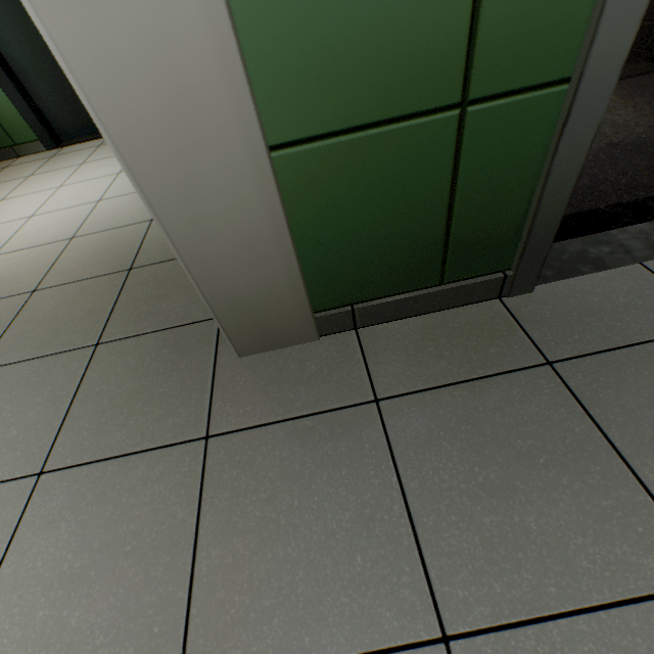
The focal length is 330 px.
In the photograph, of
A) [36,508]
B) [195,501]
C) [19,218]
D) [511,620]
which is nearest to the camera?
[511,620]

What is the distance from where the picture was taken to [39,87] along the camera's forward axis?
328 centimetres

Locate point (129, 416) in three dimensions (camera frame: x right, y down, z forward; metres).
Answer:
(-0.63, 0.28, 1.04)

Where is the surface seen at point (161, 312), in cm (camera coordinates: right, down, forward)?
(-69, -6, 137)

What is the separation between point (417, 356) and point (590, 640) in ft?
2.17

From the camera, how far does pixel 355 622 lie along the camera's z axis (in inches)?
24.8

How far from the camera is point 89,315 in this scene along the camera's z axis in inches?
56.5

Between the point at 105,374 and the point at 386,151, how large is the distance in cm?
118

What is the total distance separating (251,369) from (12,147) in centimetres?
444

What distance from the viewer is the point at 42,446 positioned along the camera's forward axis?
1.02 metres

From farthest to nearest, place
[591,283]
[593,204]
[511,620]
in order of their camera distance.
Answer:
[593,204] → [591,283] → [511,620]

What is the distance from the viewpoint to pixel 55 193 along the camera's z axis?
102 inches

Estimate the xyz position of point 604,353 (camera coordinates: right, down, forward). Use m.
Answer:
(0.78, 0.07, 0.92)

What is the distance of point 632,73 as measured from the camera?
232 cm

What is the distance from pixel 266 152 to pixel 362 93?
8.8 inches

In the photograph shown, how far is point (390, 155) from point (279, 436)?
2.52ft

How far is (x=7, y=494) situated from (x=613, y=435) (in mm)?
1610

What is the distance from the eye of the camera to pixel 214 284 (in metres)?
0.90

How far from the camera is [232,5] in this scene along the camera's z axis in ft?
1.77

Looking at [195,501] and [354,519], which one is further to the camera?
[195,501]

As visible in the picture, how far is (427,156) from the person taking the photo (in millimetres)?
761

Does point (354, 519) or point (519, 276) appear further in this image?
point (519, 276)
